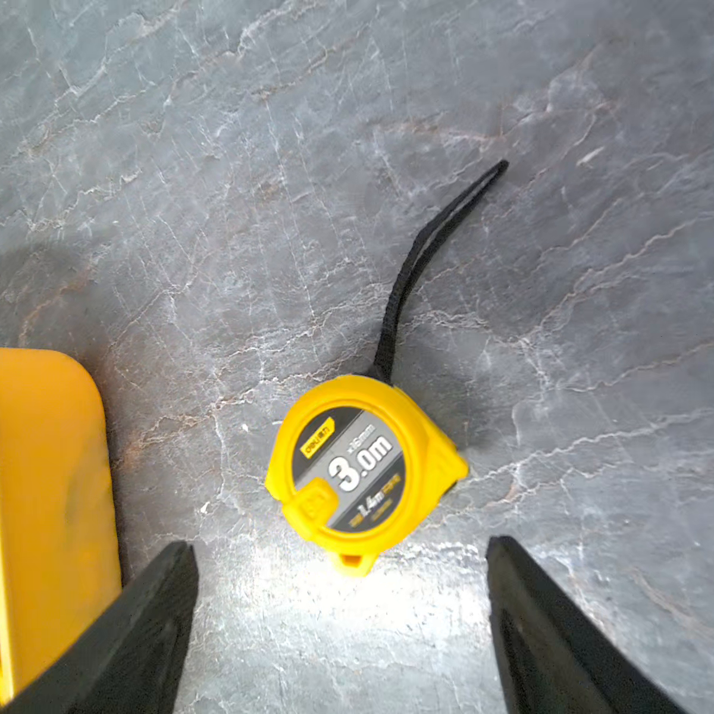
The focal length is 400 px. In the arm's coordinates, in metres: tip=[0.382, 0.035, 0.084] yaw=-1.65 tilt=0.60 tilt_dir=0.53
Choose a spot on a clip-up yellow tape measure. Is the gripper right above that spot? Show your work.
Clip-up yellow tape measure: at (363, 469)
Going straight down, the gripper lands at: (386, 508)
Gap right in the image ~ -0.008 m
Gap up in the image ~ 0.011 m
Image right, in the arm's axes = (cos(yaw), sin(yaw)) = (cos(-1.65), sin(-1.65)) = (-0.079, -0.997)
Image up, in the arm's axes = (-sin(yaw), cos(yaw)) = (0.997, -0.079)
Move = gap right * image right + gap up * image up = -0.008 * (-0.079, -0.997) + 0.011 * (0.997, -0.079) = (0.012, 0.007) m
Target = tip + move = (0.382, 0.035) + (0.012, 0.007) = (0.394, 0.042) m
Length of the move = sqrt(0.012**2 + 0.007**2) = 0.014 m
Lined up (within 0.02 m)? 0.014 < 0.02, so yes
